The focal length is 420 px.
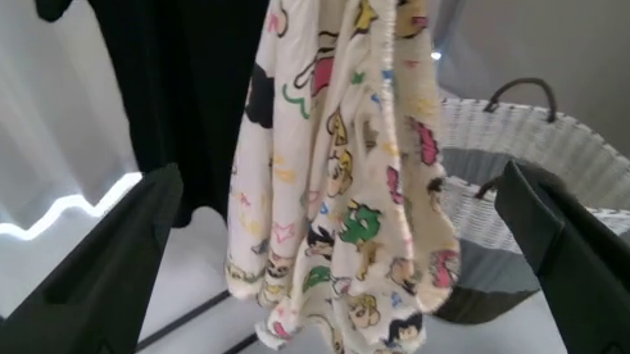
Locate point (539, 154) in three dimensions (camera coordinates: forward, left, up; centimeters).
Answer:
(98.9, -52.6, 5.2)

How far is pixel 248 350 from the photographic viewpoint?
975 mm

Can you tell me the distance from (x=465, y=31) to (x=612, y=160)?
38.43 inches

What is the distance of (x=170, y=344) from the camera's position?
971 mm

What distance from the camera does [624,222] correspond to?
0.72 metres

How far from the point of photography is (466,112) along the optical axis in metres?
0.97

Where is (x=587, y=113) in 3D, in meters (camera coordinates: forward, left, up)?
(1.426, -0.918, 0.214)

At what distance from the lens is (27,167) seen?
3.435 ft

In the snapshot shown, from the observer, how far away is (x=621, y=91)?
1328 mm

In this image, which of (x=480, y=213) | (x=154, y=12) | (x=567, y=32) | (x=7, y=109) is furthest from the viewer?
(x=567, y=32)

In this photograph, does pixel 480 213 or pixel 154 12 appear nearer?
pixel 154 12

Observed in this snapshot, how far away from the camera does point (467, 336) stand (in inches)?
39.96

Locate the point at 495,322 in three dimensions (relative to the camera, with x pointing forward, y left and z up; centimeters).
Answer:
(104.5, -45.4, -36.7)

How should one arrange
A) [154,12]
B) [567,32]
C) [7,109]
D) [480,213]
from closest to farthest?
[154,12]
[480,213]
[7,109]
[567,32]

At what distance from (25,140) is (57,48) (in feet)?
0.83

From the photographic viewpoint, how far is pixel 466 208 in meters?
0.76

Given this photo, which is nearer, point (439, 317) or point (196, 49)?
point (196, 49)

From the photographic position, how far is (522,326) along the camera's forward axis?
1.04 m

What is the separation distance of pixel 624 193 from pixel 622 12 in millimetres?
739

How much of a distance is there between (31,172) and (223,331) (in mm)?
648

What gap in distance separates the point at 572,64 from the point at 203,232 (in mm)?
1318

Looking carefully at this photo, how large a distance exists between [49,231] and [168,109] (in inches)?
30.81

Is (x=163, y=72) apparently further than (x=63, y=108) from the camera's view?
No
